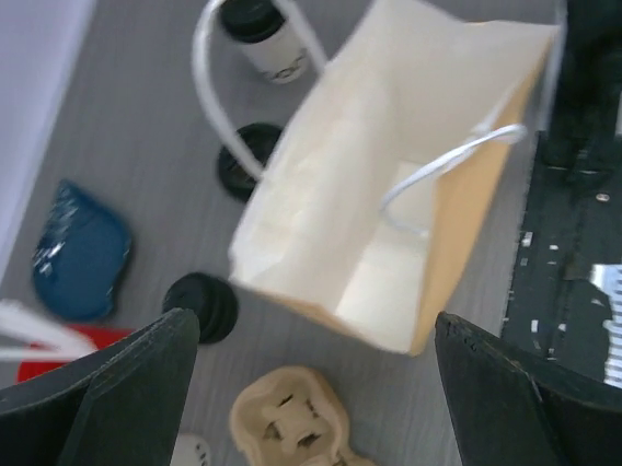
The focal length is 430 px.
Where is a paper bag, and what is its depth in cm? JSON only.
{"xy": [318, 245], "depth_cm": 35.0}
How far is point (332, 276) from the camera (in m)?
0.428
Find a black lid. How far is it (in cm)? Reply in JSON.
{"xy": [250, 21], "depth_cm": 47.0}
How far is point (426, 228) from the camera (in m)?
0.503
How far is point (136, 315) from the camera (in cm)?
57.7
